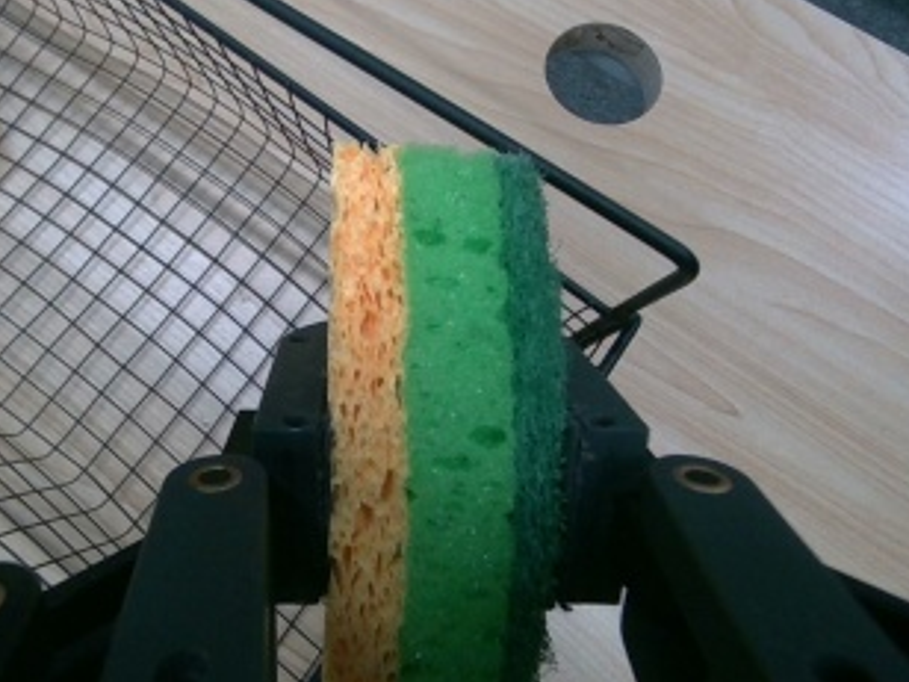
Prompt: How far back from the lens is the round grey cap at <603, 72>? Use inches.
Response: 10.7 in or so.

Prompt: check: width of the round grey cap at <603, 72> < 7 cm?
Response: yes

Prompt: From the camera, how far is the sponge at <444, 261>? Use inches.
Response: 3.0 in.

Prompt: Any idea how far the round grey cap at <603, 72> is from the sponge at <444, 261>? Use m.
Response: The distance is about 0.240 m.

